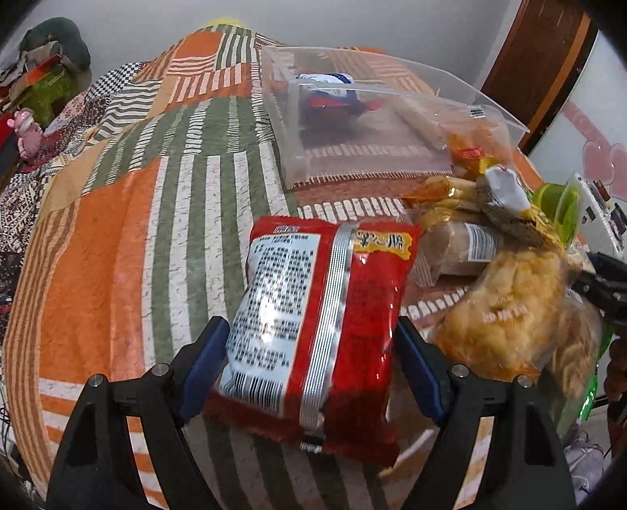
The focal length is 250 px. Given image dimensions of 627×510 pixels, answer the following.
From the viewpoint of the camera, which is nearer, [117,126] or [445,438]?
[445,438]

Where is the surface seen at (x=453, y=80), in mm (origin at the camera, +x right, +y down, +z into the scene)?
(189, -233, 232)

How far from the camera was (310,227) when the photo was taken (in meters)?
0.118

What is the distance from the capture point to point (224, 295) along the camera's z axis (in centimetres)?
13.3

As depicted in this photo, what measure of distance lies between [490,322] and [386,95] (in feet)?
0.437

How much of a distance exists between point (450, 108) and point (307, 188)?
0.121 metres

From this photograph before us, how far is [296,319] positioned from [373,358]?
0.110 ft

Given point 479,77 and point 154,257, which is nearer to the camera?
point 154,257

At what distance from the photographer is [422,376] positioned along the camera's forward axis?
0.074 metres

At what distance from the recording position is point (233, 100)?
0.811ft

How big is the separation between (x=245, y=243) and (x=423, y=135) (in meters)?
0.148

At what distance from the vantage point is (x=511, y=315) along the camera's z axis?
75 millimetres

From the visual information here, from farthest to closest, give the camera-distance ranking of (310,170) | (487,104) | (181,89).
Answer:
(181,89), (487,104), (310,170)

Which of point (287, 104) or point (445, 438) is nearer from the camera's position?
point (445, 438)

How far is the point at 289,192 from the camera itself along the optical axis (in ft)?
0.545

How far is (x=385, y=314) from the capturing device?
3.63 inches

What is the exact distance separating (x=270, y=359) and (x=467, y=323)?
83 millimetres

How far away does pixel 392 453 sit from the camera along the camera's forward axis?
0.246 feet

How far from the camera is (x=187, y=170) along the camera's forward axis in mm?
181

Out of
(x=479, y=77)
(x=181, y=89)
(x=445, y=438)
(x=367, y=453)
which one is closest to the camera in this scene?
(x=445, y=438)

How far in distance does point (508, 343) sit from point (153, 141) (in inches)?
11.98

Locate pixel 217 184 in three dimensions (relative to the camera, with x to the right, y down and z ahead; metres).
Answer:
(-0.075, -0.055, 0.179)

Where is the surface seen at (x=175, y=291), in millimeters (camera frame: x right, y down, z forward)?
(-81, 21, 130)
